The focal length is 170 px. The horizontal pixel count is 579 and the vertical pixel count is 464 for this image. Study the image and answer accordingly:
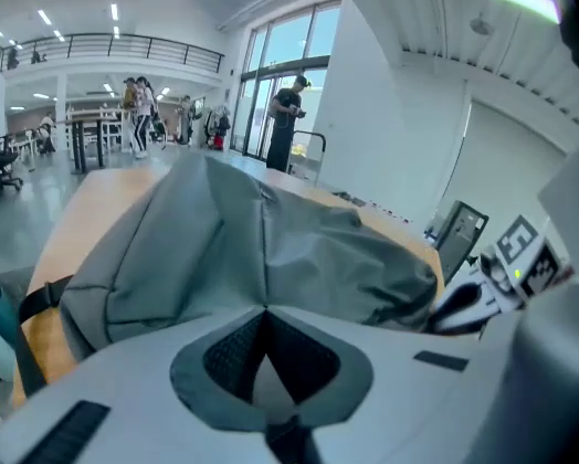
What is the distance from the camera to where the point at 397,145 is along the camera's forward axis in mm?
2217

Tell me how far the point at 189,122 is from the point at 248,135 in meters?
2.29

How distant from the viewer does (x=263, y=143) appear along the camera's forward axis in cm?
430.1

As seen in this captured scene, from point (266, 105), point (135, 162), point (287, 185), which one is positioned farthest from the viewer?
point (266, 105)

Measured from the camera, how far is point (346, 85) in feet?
7.68

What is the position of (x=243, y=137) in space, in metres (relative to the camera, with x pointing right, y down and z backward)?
(-1.413, -3.061, -4.742)

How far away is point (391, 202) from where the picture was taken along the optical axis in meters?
2.50

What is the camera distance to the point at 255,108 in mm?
4134

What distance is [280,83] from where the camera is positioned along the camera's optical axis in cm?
343.1

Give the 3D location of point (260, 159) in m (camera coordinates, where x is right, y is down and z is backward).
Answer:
(-0.817, -2.116, -4.528)

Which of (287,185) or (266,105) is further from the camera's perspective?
(266,105)

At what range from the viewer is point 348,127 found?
2.60m

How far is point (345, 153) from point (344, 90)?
3.882 feet

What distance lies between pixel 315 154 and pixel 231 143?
11.979 feet

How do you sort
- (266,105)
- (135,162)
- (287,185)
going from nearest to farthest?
(287,185) → (135,162) → (266,105)

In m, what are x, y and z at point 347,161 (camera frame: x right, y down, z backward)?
(1.057, -1.229, -2.796)

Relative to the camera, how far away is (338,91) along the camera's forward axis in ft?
8.05

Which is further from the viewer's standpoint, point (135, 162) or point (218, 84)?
point (218, 84)

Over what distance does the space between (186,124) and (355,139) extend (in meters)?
5.38

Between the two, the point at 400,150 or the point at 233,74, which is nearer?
the point at 400,150

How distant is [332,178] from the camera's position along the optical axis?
10.036 ft

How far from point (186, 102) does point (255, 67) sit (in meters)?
2.52

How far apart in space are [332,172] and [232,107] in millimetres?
4328
